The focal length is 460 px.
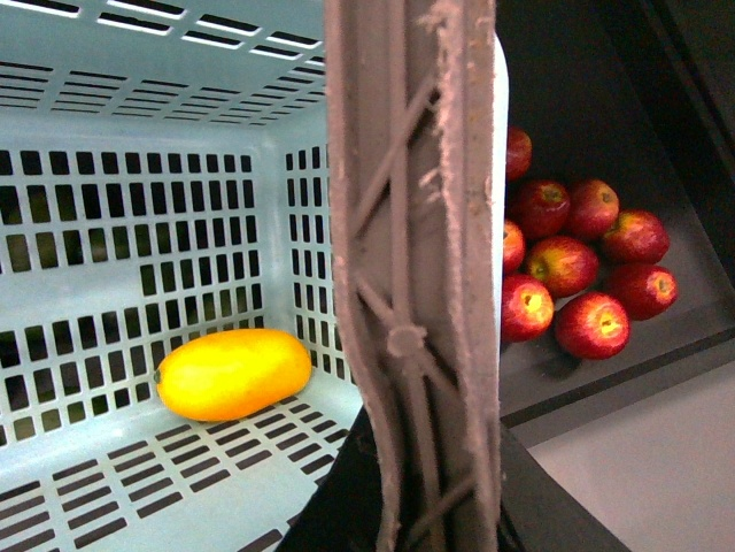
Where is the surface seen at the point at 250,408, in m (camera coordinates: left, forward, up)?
(0.079, 0.311, -0.086)

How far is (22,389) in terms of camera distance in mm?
278

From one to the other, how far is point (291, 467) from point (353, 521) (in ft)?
0.741

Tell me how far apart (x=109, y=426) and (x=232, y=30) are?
263 mm

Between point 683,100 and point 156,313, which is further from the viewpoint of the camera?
point 683,100

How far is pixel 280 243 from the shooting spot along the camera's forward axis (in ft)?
1.169

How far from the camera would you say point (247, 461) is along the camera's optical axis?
27.6 centimetres

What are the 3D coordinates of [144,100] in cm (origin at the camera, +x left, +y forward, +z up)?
(12.4, 25.2, 10.1)

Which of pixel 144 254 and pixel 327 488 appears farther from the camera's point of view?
pixel 144 254

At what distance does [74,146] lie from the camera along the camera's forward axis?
10.69 inches

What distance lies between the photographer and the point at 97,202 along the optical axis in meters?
0.285

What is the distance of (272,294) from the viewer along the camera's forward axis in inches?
14.24

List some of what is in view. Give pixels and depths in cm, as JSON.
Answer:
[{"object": "mango", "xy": [232, 372], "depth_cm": 29.8}]

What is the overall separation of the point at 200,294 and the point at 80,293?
0.242ft

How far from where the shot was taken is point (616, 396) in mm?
530

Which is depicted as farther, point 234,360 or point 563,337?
point 563,337

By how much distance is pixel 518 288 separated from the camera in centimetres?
46.2

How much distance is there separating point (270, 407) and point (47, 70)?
23.6 cm
